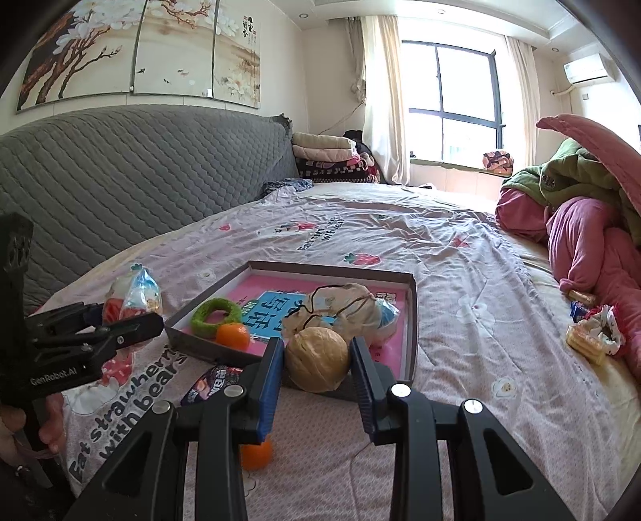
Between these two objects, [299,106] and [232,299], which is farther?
[299,106]

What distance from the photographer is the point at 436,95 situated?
239.4cm

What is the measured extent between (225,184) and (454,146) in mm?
3139

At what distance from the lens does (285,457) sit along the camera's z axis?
0.526 ft

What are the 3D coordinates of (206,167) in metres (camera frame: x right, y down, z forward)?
(-0.524, -0.530, 0.983)

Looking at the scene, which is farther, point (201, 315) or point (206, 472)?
point (201, 315)

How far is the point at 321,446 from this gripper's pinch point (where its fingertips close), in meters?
0.105

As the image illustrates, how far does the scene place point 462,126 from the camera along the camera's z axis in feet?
8.154

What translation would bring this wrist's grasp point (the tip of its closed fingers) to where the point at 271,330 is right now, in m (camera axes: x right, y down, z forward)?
(-0.062, 0.028, 0.181)

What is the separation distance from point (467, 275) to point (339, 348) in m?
0.415

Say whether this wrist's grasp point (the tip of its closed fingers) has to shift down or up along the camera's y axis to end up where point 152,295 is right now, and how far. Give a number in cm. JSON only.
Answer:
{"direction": "up", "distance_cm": 2.5}

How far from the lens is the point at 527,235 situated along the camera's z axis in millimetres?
613

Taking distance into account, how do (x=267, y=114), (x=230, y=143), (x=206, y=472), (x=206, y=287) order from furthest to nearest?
(x=267, y=114)
(x=230, y=143)
(x=206, y=287)
(x=206, y=472)

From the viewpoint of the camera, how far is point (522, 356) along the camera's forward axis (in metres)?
0.218

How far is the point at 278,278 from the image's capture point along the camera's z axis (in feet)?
1.475

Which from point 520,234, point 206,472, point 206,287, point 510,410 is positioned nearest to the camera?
point 206,472

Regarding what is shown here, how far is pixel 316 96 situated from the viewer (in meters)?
2.337

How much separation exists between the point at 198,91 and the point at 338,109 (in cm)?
183.7

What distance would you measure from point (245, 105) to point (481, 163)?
2559mm

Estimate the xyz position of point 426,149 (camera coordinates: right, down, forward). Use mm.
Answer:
(1505, -1818, 2818)

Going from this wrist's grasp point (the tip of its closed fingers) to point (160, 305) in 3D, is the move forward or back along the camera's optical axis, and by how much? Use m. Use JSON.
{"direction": "forward", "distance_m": 0.036}

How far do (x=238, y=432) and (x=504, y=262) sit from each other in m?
0.564

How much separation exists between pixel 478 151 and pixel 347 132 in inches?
75.13

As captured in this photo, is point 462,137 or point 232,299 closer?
point 232,299

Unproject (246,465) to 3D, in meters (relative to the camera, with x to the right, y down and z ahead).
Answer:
(-0.054, 0.140, 0.142)

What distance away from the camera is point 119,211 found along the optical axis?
0.603m

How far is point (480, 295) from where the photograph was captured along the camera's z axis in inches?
13.92
